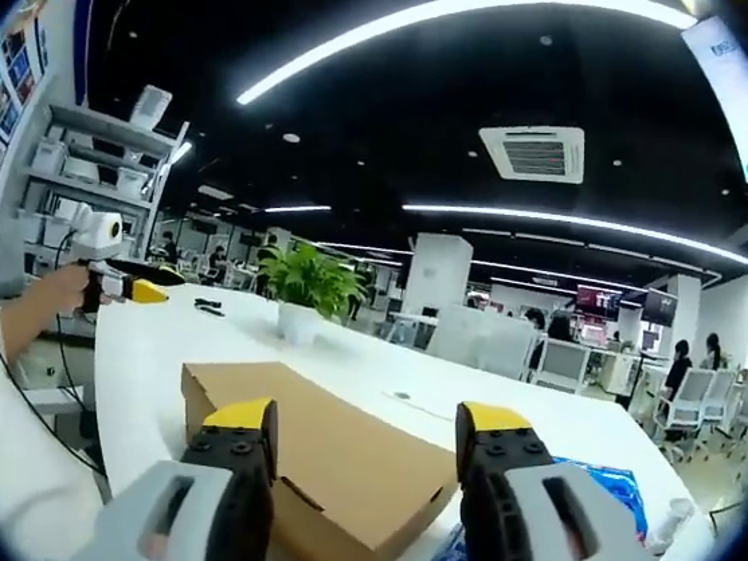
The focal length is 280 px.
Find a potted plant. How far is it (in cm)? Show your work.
Location: (312, 286)
Edges: (277, 299), (354, 276)
Span in pixels = sqrt((354 - 277)^2 + (299 - 276)^2) = 80 px
True span ≈ 27.4 cm
Distance = focal length * true span / span in pixels = 280 * 27.4 / 80 = 95.9 cm
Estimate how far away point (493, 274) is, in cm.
565.8
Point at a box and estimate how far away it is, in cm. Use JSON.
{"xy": [363, 486], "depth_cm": 15.8}
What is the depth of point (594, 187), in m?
2.31
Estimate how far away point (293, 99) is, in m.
2.51
